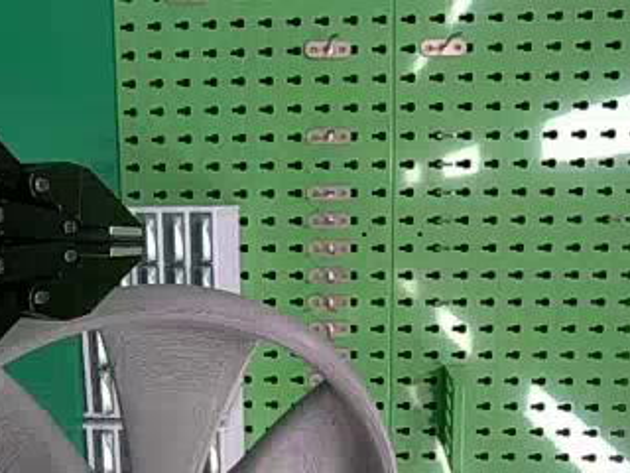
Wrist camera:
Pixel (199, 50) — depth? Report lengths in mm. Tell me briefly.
Measured from the camera, pixel (199, 50) is 753 mm away.
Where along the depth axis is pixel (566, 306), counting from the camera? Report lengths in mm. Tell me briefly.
The camera is separated from pixel (566, 306) by 772 mm.
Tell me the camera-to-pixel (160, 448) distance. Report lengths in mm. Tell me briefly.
The distance between the lens and pixel (160, 448) is 222 mm.
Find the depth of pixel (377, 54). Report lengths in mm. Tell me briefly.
The camera is separated from pixel (377, 54) by 742 mm.
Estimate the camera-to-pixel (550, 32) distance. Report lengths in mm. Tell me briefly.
In this image, the depth of pixel (550, 32) is roughly 731 mm.
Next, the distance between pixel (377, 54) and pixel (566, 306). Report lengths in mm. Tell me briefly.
A straight line from pixel (377, 54) to pixel (566, 306) would be 565 mm long.
